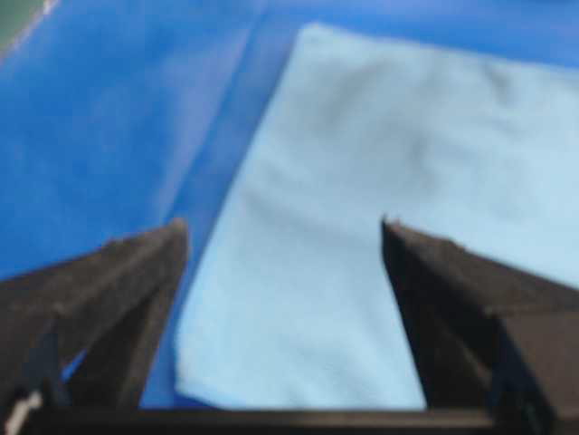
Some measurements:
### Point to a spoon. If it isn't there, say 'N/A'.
N/A

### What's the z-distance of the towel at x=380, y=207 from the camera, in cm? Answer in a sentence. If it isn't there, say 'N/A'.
It's about 35.8 centimeters away.

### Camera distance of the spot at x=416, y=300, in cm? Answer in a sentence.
It's about 14.1 centimeters away.

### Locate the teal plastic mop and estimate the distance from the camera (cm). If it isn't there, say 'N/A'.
N/A

